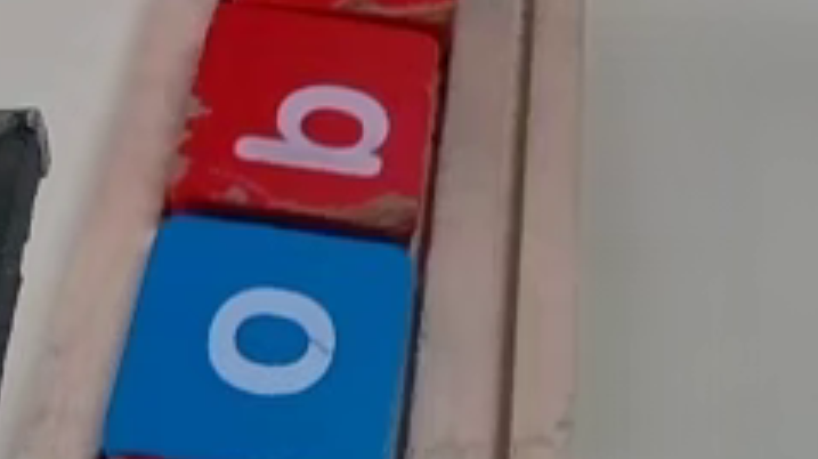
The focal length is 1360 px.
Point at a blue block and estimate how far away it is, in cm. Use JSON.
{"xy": [272, 333], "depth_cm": 15.4}
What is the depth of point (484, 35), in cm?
19.2
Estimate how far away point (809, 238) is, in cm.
17.8
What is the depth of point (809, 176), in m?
0.185
